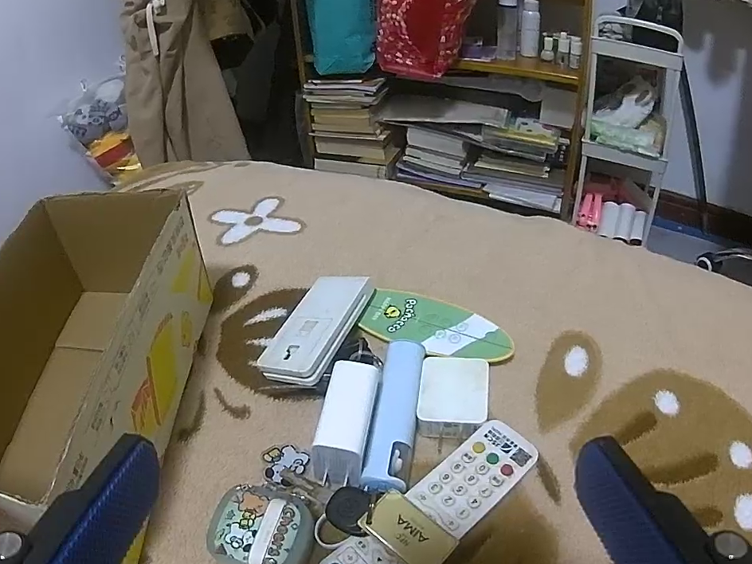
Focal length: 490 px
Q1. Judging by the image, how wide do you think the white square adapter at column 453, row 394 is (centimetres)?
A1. About 4.5 centimetres.

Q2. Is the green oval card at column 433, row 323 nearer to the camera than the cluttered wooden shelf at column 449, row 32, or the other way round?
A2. The green oval card.

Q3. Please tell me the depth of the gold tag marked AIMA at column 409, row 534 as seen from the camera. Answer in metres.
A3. About 0.242 metres.

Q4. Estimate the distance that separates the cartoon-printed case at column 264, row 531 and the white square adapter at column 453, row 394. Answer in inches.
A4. About 5.7 inches.

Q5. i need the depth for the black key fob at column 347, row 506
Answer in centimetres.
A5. About 25.8 centimetres.

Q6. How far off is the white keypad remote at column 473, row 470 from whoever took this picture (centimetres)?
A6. About 27.3 centimetres.

